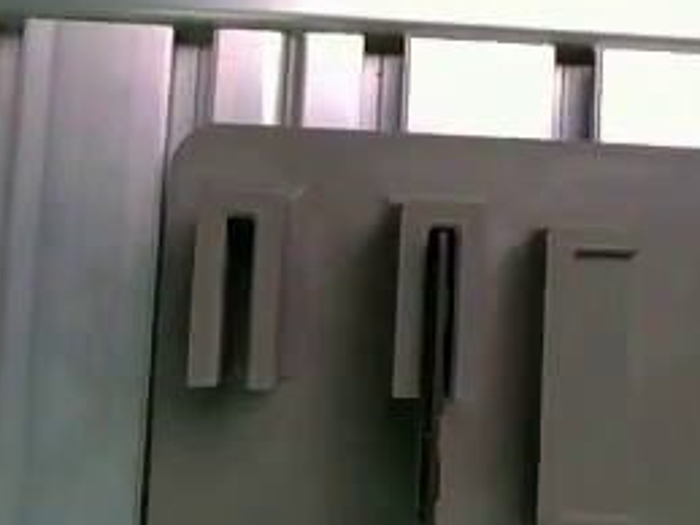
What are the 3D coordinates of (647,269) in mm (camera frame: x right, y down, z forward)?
(58, 1, 213)

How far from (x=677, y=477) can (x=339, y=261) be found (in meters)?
0.08

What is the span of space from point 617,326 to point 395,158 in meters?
0.05

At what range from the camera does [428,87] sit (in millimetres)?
216

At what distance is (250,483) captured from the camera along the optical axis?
0.21 meters

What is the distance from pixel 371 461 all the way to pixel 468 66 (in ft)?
0.27

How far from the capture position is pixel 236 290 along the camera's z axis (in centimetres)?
19.6

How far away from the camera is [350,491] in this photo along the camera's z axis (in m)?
0.21

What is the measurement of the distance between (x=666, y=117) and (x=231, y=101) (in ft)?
0.29

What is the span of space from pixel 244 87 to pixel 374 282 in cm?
4.7

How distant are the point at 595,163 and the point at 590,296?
1.06 inches

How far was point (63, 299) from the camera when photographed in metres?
0.21

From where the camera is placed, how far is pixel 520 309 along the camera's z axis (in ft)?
0.69

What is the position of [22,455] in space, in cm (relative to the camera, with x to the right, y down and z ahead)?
(-6.5, 3.8, 21.5)

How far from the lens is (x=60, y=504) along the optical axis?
0.706 feet

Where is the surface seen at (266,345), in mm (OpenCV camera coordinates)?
(-15, 14, 189)

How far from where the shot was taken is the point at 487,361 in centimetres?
21.2

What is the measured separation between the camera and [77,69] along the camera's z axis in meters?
0.21

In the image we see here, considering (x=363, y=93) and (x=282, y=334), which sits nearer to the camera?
(x=282, y=334)
